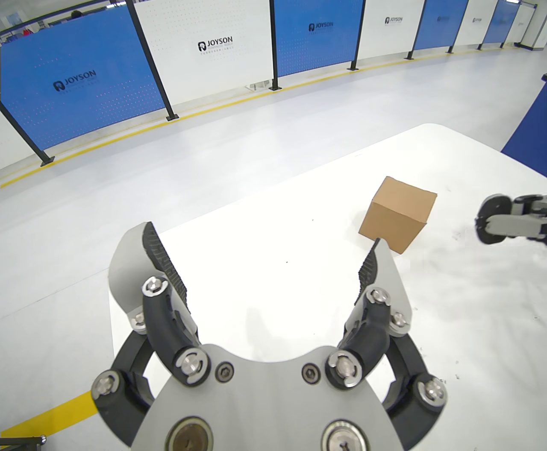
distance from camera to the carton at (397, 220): 0.31 meters.
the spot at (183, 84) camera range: 2.18 meters.
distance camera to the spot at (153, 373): 0.25 meters.
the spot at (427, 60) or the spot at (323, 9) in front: The spot at (323, 9).
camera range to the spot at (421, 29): 3.04 meters.
